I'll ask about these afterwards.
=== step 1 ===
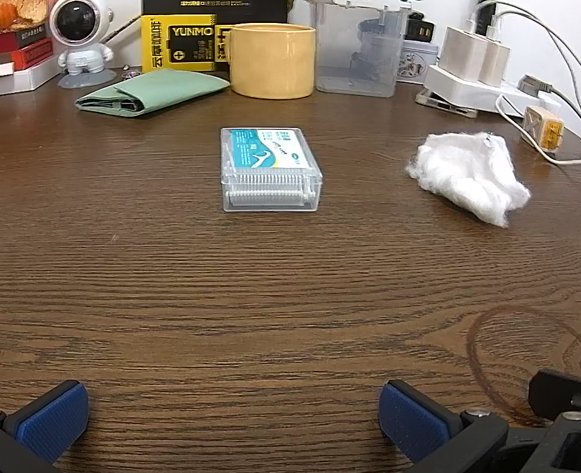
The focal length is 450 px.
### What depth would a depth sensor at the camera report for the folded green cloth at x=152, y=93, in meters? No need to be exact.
0.40 metres

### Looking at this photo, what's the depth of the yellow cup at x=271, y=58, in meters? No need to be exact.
0.44 metres

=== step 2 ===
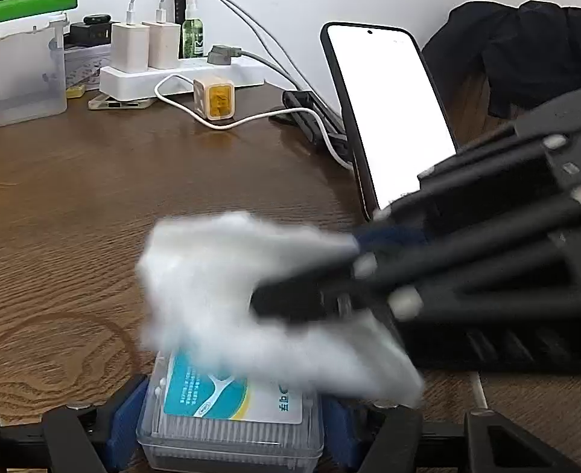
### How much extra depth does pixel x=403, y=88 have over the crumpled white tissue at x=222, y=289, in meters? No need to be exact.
0.14 metres

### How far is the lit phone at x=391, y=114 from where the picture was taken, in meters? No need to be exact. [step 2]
0.27 metres

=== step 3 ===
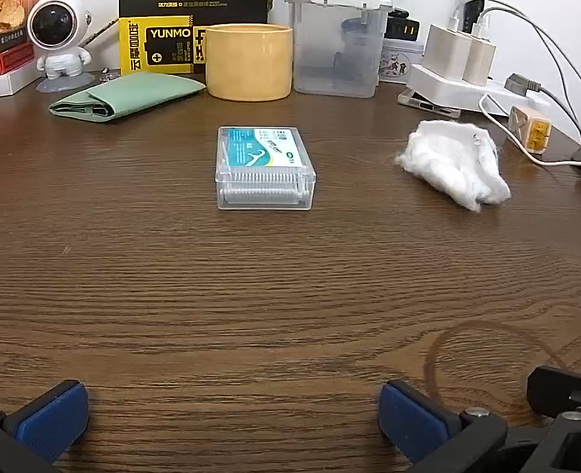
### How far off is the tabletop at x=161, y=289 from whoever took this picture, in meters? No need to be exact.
0.20 metres

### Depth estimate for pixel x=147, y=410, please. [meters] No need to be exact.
0.14 metres

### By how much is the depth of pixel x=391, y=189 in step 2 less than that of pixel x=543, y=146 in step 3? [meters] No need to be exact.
0.16 metres

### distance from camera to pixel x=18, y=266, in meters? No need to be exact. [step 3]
0.20 metres

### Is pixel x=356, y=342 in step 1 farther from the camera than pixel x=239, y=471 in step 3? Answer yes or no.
yes

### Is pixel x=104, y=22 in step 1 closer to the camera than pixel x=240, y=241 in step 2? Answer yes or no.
no

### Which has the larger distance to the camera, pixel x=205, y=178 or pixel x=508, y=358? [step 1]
pixel x=205, y=178

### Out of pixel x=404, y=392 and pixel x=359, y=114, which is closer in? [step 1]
pixel x=404, y=392

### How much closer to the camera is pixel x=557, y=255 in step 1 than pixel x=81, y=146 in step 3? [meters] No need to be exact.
0.09 metres

